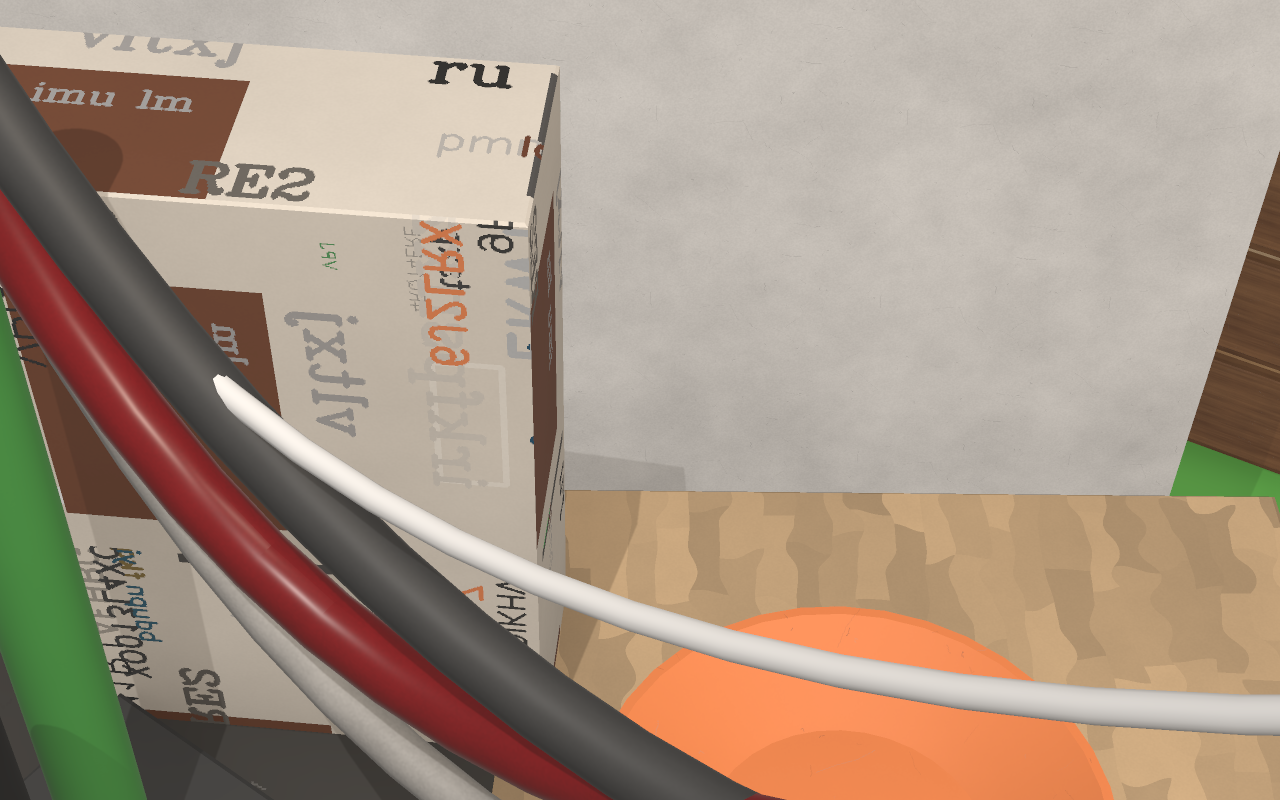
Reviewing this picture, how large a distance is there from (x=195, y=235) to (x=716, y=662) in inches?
8.94

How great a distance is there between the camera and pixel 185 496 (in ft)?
1.241

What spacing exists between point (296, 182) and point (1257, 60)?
380 millimetres

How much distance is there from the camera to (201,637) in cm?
58.0

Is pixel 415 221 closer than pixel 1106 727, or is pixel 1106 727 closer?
pixel 415 221

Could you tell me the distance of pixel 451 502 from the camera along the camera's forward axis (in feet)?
1.727

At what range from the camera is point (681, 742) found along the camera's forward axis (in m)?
0.596

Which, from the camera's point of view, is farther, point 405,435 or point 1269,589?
point 1269,589

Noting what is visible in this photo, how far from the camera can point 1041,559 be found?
0.666 metres

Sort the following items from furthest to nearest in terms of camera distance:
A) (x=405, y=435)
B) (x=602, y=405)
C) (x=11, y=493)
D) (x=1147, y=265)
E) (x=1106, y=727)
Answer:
(x=602, y=405) → (x=1147, y=265) → (x=1106, y=727) → (x=405, y=435) → (x=11, y=493)

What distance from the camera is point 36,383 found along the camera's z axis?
50.7cm

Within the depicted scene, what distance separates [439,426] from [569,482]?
34.2 centimetres

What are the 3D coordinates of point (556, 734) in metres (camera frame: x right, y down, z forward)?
(-0.014, 0.058, 0.341)

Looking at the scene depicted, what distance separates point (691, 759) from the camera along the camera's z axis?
337mm

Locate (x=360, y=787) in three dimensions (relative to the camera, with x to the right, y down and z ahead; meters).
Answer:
(-0.085, 0.118, 0.597)

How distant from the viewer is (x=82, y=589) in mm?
472

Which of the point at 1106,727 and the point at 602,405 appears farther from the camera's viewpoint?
the point at 602,405

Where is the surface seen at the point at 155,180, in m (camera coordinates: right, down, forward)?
(-0.114, -0.052, 0.463)

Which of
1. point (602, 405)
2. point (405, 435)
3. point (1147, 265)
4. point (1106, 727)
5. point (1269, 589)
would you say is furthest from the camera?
point (602, 405)

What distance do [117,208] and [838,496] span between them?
11.96 inches

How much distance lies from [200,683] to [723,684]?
0.523ft

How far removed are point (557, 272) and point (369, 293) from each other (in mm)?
75

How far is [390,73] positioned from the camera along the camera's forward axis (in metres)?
0.494
